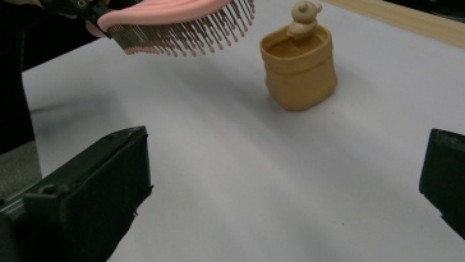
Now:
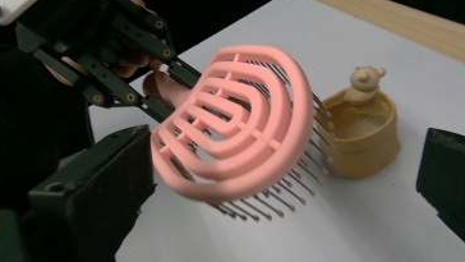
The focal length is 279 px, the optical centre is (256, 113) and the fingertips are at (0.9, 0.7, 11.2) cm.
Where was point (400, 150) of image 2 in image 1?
[337, 85]
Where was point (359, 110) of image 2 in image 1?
[300, 49]
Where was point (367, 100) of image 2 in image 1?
[306, 33]
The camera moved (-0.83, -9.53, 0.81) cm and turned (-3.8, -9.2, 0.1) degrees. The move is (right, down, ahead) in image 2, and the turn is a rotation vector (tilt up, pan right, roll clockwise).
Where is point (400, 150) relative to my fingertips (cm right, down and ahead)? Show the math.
Match in image 1: (337, 85)
Lens distortion: small
Without the rotation = (337, 85) rotated by (3.8, 9.2, -0.1) degrees = (389, 64)
Shift in y = 64 - 150 = -86 px
Pixels from centre = 64 - 113 = -49 px
Depth = (focal length · move down - pixels from centre · move ahead) / shift = (279 · (-9.53) - (-49) · 0.81) / (-86) = (-2658.87 - (-39.69)) / (-86) = -2619.18 / (-86) = 30.5 cm
Right of the camera ≈ 15.9 cm
Down from the camera ≈ 4.0 cm
From the fingertips = (right, down, depth) - fingertips = (15.9, 4.0, 30.5) - (0.9, 0.7, 11.2) = (15.0, 3.3, 19.3) cm
Is that point where the fingertips would close? no
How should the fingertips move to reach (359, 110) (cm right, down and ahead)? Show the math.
Match in image 1: (300, 49)
Lens distortion: small
Without the rotation = (300, 49) rotated by (3.8, 9.2, -0.1) degrees = (349, 26)
Shift in y = 26 - 110 = -84 px
Pixels from centre = 26 - 113 = -87 px
Depth = (focal length · move down - pixels from centre · move ahead) / shift = (279 · (-9.53) - (-87) · 0.81) / (-84) = (-2658.87 - (-70.47)) / (-84) = -2588.4 / (-84) = 30.8 cm
Right of the camera = (x - centre x) · depth / focal length = (359 - 256) · 30.8 / 279 = 11.4 cm
Down from the camera = (y - centre y) · depth / focal length = (110 - 113) · 30.8 / 279 = -0.3 cm
From the fingertips = (right, down, depth) - fingertips = (11.4, -0.3, 30.8) - (0.9, 0.7, 11.2) = (10.5, -1.0, 19.6) cm
Is that point where the fingertips would close? no
